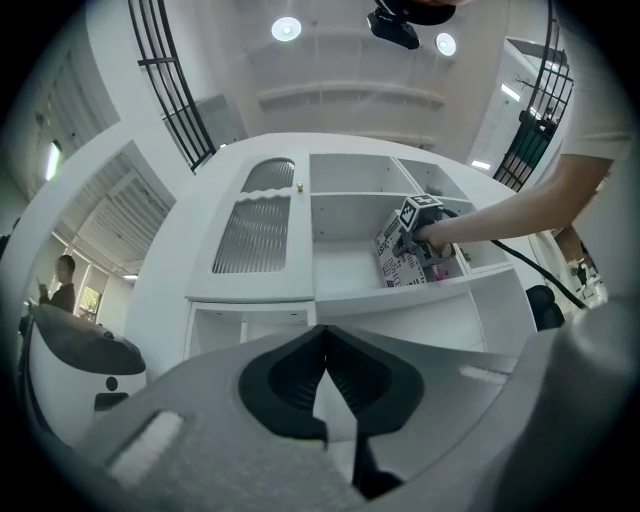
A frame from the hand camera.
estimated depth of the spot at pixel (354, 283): 55cm
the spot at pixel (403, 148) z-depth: 130cm
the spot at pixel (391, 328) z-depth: 47cm
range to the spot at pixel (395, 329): 47cm
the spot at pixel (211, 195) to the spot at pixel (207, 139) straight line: 159cm
